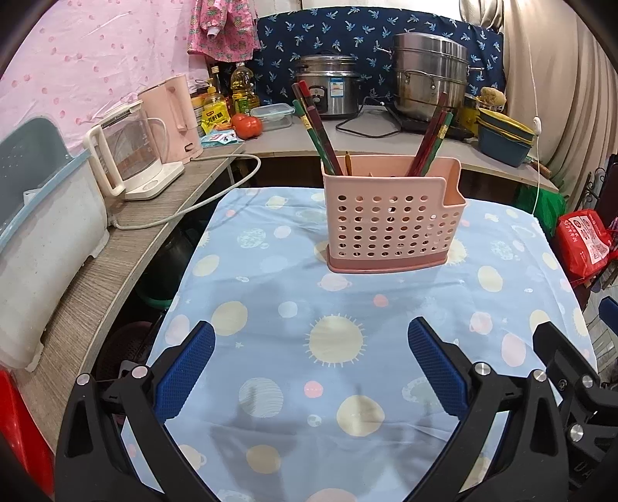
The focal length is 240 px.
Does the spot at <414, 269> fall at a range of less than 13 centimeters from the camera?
no
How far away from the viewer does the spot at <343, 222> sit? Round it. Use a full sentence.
The distance between the lens and the spot at <343, 222> is 0.27 meters.
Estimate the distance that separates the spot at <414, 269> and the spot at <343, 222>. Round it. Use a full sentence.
Measured point to point, the spot at <414, 269> and the spot at <343, 222> are 0.13 meters apart.
